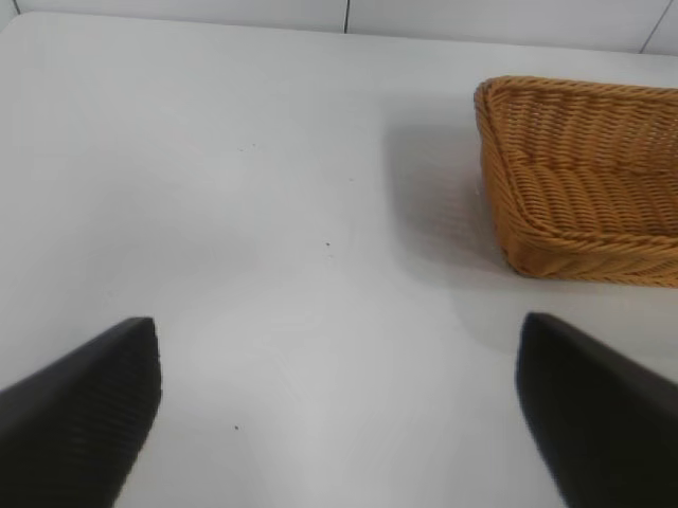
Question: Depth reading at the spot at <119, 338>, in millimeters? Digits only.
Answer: 104

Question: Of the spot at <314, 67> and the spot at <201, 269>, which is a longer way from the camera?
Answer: spot at <314, 67>

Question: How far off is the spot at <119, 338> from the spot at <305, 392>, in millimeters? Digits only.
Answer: 291

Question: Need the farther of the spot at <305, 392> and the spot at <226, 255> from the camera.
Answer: spot at <226, 255>

